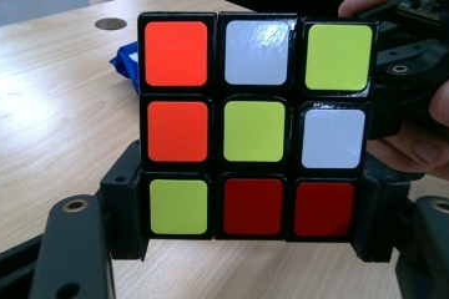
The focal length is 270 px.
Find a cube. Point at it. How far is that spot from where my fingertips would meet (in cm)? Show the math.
Where the fingertips would meet: at (235, 154), depth ~ 11.2 cm
Cube: at (253, 125), depth ~ 7.0 cm
Ahead = object depth - fingertip depth = 7.0 - 11.2 = -4.2 cm
Right of the fingertips ~ 0.1 cm
Down from the fingertips ~ -0.8 cm
Straight-line distance = sqrt(ahead**2 + right**2 + down**2) = sqrt((-4.2)**2 + 0.1**2 + (-0.8)**2) = 4.3 cm
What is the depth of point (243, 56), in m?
0.068
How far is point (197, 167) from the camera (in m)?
0.074
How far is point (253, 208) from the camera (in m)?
0.074
